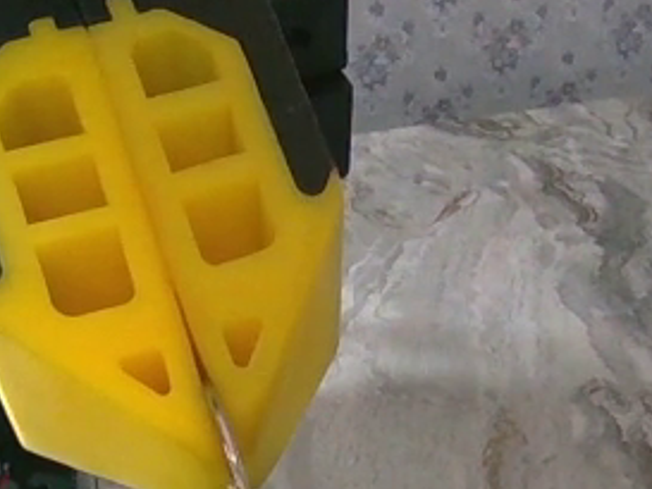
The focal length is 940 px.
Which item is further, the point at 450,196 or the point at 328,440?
the point at 450,196

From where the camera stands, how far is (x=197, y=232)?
0.400 feet

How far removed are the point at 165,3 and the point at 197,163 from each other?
0.97 inches

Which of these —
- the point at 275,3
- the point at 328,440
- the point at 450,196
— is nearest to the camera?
the point at 275,3

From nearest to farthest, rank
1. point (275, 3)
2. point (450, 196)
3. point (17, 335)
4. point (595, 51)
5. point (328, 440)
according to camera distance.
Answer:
point (17, 335), point (275, 3), point (328, 440), point (450, 196), point (595, 51)

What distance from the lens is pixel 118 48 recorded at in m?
0.128

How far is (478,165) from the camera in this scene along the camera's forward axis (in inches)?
27.72

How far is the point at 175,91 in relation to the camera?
0.439 ft

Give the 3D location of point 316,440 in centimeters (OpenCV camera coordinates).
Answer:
(-0.5, 10.4, 49.0)

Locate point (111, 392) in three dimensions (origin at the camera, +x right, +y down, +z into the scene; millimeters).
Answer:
(-25, 17, 108)

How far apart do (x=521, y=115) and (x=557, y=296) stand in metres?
0.228

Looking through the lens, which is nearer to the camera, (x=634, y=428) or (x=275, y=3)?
(x=275, y=3)

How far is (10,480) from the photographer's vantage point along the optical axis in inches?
17.95

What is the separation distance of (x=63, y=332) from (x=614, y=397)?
1.479 feet

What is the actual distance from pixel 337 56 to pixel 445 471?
33.3cm

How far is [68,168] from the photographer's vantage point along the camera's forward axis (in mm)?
120

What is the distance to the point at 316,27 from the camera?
175 mm

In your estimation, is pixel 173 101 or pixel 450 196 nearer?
pixel 173 101

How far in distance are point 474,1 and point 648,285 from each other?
0.295 metres

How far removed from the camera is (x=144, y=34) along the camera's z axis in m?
0.129

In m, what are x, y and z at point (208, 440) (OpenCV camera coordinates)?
(-0.014, 0.023, 0.109)

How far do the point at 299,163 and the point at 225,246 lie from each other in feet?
0.049

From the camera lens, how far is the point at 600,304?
1.891 feet
